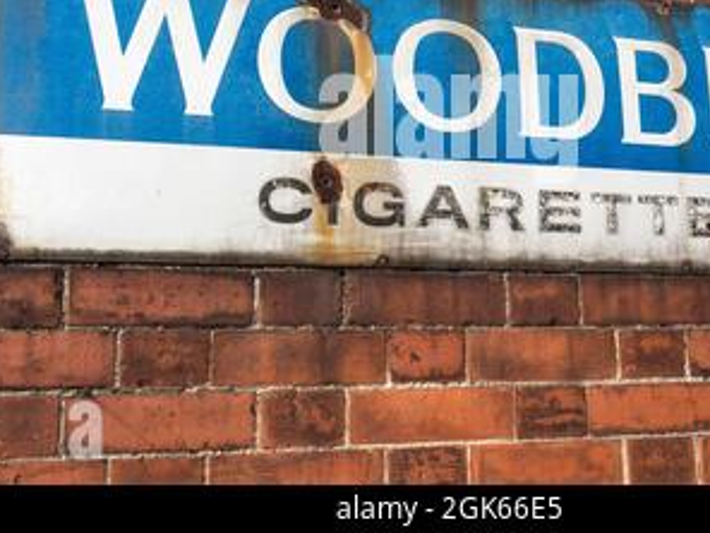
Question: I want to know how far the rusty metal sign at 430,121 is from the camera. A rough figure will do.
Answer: 7 feet.

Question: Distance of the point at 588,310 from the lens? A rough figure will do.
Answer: 7 feet.

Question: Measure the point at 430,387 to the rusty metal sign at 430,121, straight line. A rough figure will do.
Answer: 1 foot.

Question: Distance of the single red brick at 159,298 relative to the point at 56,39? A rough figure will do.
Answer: 1 foot.

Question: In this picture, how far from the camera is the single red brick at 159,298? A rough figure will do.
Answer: 6 feet.

